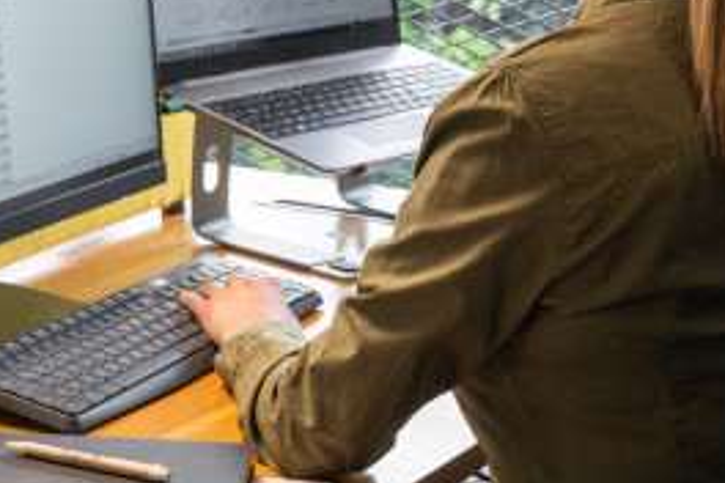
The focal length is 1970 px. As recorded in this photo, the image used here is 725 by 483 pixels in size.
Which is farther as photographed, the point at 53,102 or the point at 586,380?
the point at 53,102

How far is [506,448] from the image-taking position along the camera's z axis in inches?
47.7

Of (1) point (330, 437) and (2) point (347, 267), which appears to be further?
(2) point (347, 267)

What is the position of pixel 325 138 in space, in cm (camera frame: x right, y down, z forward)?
(-3, -9, 179)

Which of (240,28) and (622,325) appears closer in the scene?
(622,325)

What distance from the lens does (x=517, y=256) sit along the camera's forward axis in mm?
1146

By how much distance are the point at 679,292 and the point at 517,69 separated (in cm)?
16

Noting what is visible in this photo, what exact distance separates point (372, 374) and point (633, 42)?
253 millimetres

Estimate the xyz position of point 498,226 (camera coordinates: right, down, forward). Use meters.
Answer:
(0.08, -0.01, 1.14)

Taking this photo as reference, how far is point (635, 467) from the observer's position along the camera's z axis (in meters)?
1.17

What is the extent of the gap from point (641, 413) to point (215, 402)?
362mm

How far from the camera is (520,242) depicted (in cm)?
114

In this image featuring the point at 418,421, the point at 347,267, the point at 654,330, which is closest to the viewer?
the point at 654,330

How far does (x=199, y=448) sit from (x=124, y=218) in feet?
2.20

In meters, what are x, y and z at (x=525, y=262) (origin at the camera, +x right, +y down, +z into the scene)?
(0.09, 0.01, 1.15)

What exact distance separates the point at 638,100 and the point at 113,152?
60 cm

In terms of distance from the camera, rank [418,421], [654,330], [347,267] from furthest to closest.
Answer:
[347,267] > [418,421] > [654,330]

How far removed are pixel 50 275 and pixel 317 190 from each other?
356mm

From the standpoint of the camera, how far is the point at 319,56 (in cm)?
194

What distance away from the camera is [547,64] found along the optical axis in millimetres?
1158

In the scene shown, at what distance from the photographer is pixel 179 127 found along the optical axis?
6.49ft

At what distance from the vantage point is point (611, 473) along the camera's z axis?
3.85 feet

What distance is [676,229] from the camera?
114 centimetres
